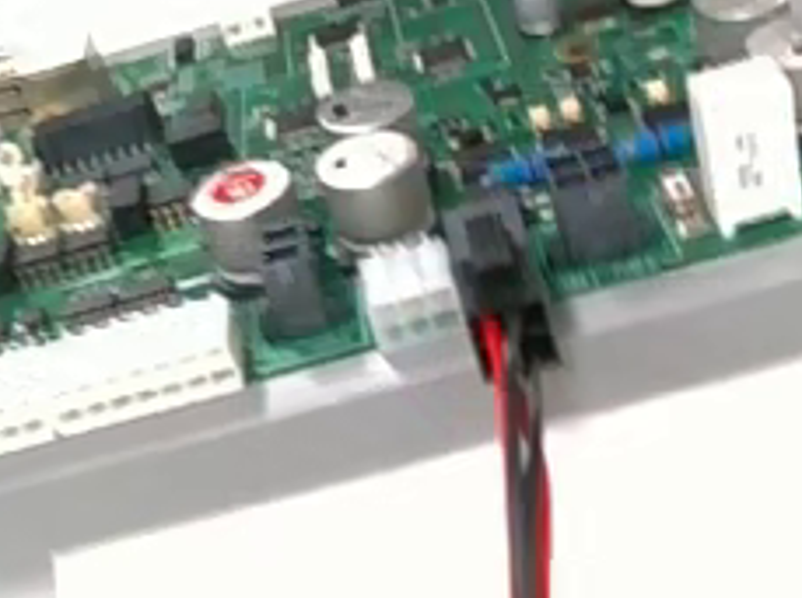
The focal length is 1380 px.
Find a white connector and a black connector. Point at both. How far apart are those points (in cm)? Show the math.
White connector: at (411, 292), depth: about 22.1 cm
Black connector: at (492, 260), depth: about 22.2 cm
Difference across the image: about 1.4 cm
Depth difference = 22.2 - 22.1 = 0.1 cm
Straight-line distance = sqrt(difference across the image^2 + depth difference^2) = sqrt(1.4^2 + 0.1^2) = 1.4 cm
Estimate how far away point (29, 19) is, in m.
0.789
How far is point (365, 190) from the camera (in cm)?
23.9
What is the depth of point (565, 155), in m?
0.250
